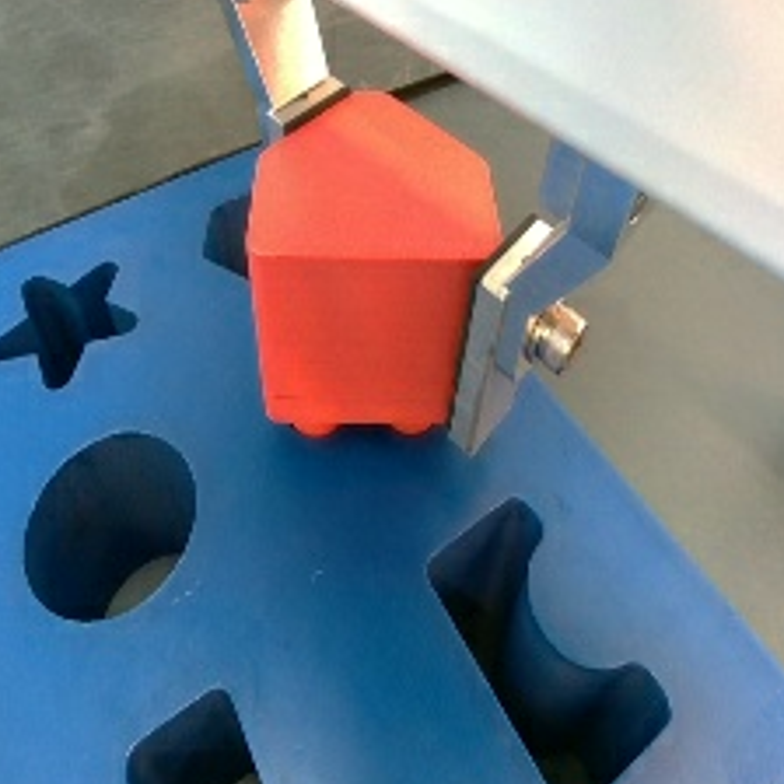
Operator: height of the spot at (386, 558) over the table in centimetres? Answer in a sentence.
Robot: Its height is 4.4 centimetres.
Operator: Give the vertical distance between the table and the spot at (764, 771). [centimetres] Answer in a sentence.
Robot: Its height is 4.6 centimetres.
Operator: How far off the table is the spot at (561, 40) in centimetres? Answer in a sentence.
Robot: Its height is 13.1 centimetres.
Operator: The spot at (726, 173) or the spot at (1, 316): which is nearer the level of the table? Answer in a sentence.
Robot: It's the spot at (1, 316).
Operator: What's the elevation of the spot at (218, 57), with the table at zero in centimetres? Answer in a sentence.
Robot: Its height is 2.6 centimetres.
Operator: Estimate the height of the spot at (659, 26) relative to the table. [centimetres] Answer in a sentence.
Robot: It's 13.5 centimetres up.
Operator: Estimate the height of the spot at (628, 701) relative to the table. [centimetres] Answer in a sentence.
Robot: It's 3.5 centimetres up.
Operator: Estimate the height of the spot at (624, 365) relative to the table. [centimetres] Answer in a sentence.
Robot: Its height is 0.0 centimetres.
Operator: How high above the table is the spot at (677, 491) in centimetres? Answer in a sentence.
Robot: It's 0.0 centimetres up.
